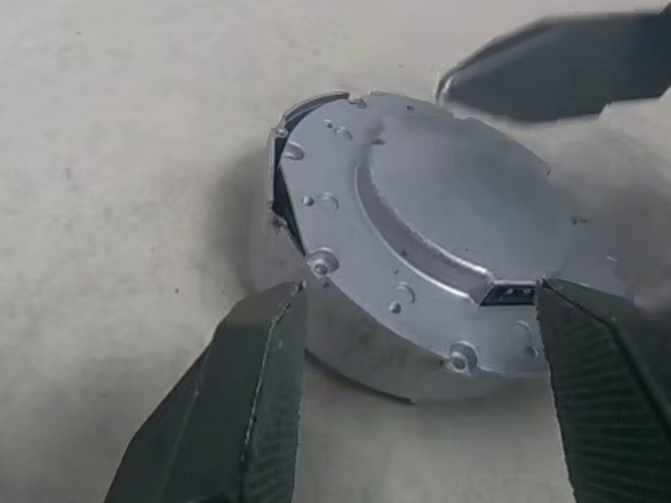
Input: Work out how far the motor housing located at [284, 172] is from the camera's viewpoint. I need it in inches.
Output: 5.8 inches
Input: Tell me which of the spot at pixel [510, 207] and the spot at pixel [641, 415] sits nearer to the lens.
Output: the spot at pixel [641, 415]
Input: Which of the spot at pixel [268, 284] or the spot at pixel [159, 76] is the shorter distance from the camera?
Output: the spot at pixel [268, 284]
